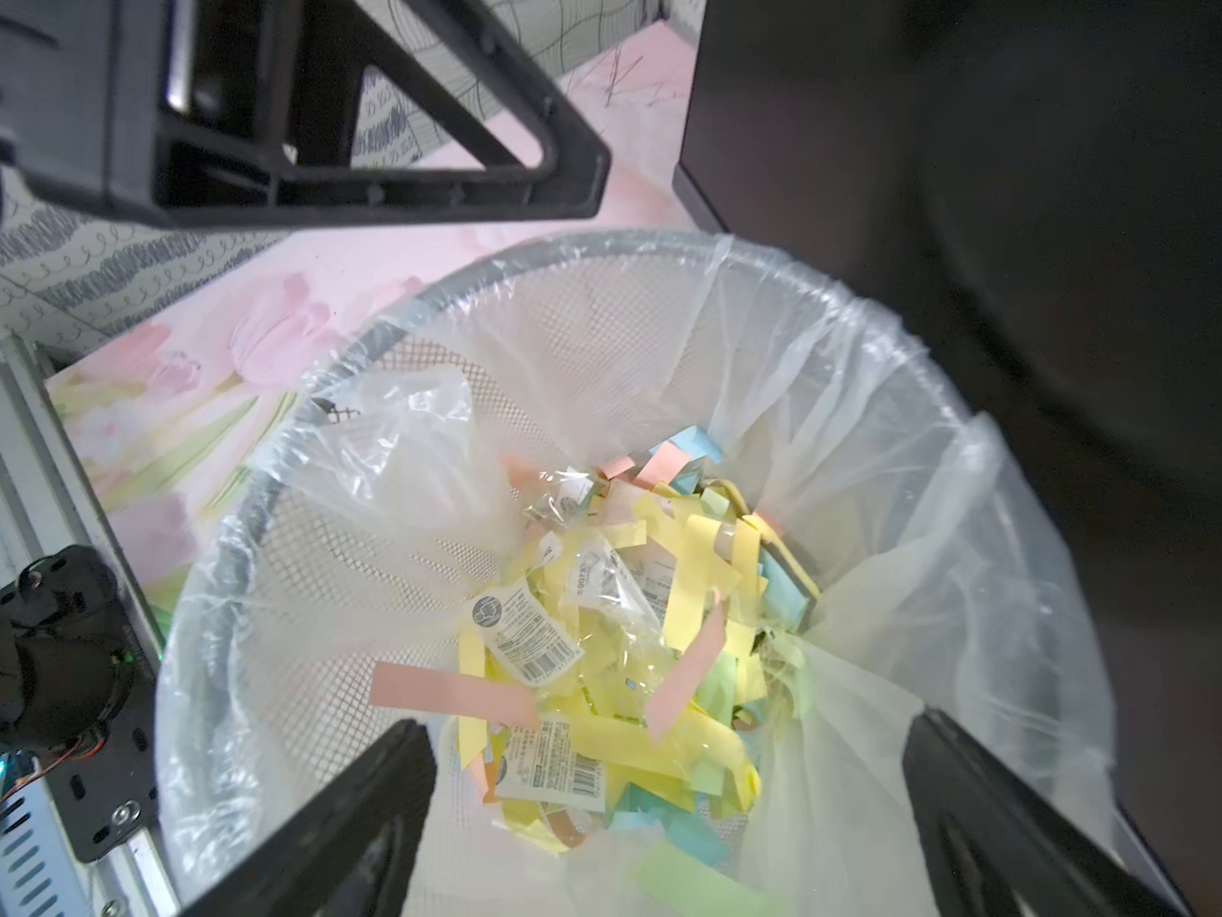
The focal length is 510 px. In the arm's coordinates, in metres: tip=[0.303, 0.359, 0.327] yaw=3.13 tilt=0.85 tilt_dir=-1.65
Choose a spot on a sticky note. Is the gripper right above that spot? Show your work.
Sticky note: at (678, 880)
Spot straight below the gripper: (643, 705)
Gap right in the image ≈ 0.014 m
Gap up in the image ≈ -0.052 m
Image right, in the arm's axes = (cos(yaw), sin(yaw)) = (cos(3.13), sin(3.13)) = (-1.000, 0.012)
Image up, in the arm's axes = (-sin(yaw), cos(yaw)) = (-0.012, -1.000)
Move = gap right × image right + gap up × image up = 0.014 × (-1.000, 0.012) + (-0.052) × (-0.012, -1.000) = (-0.013, 0.052) m
Goal = tip + move = (0.303, 0.359) + (-0.013, 0.052) = (0.290, 0.411) m
Length of the move = √((-0.013)² + 0.052²) = 0.054 m
Lined up (within 0.02 m)? 0.054 ≥ 0.02, so no
